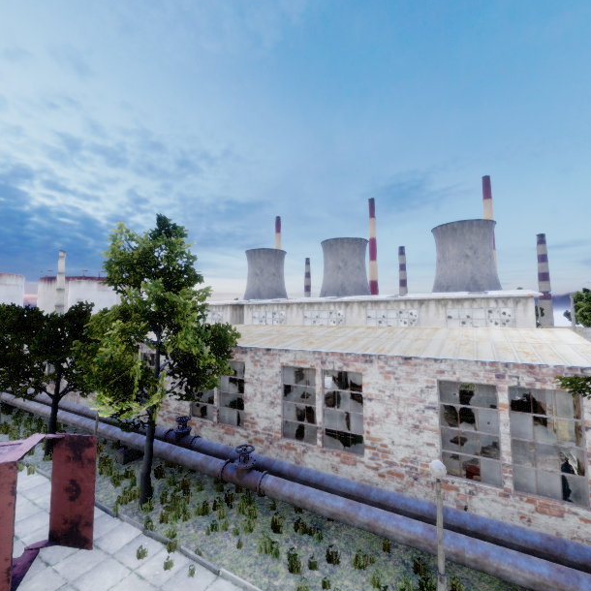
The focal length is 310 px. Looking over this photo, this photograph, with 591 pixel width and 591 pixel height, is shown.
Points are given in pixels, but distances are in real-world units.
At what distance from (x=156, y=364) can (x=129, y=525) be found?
482 cm

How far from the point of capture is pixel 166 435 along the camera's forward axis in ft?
45.3

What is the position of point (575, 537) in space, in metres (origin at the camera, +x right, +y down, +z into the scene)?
(7.70, 6.66, 8.66)

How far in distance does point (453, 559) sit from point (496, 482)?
6223 millimetres

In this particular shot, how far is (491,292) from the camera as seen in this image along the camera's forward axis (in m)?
33.3

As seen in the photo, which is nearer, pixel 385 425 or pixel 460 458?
pixel 385 425

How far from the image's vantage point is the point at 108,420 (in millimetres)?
16056

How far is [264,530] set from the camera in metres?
9.46

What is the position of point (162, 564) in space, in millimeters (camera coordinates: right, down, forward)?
(-3491, 7056, 8190)

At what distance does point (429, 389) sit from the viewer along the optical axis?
10.7 meters

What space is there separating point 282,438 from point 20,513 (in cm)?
919

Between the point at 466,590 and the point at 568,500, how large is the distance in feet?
15.9

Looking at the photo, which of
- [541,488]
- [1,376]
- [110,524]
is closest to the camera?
[110,524]

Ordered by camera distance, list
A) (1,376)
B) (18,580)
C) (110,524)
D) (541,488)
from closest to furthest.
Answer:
(18,580), (110,524), (541,488), (1,376)

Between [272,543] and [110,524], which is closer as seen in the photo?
[272,543]

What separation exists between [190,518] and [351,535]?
16.6 feet

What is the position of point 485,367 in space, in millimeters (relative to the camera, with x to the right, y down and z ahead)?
(6017, 2304, 9877)

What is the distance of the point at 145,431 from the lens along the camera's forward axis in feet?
47.6

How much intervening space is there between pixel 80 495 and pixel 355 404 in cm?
1699

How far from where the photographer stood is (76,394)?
874 inches

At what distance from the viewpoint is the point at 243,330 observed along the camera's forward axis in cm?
1943

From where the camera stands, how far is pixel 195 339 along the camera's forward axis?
1155cm

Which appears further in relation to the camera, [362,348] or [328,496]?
[362,348]
